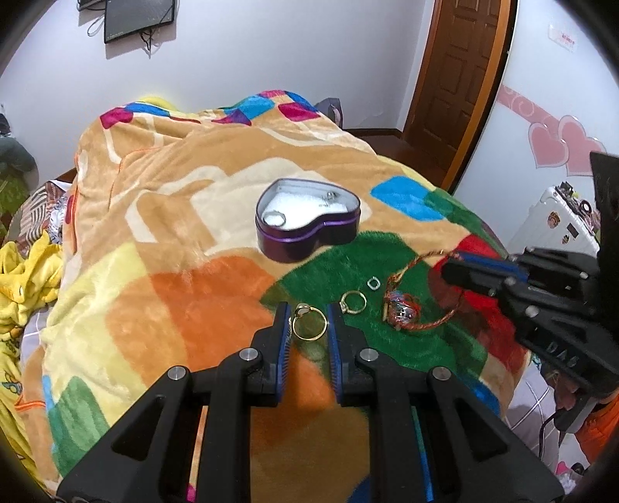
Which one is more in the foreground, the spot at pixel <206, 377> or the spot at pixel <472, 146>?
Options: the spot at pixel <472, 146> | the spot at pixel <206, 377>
the spot at pixel <206, 377>

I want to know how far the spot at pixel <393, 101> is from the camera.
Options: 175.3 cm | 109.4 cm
175.3 cm

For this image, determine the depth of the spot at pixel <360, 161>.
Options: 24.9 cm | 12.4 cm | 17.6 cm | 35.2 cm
35.2 cm

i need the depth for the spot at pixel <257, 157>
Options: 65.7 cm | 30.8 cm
30.8 cm

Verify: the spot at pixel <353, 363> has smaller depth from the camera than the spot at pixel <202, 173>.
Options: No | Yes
Yes

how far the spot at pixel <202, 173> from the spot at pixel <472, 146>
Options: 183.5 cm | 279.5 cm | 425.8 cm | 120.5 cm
120.5 cm

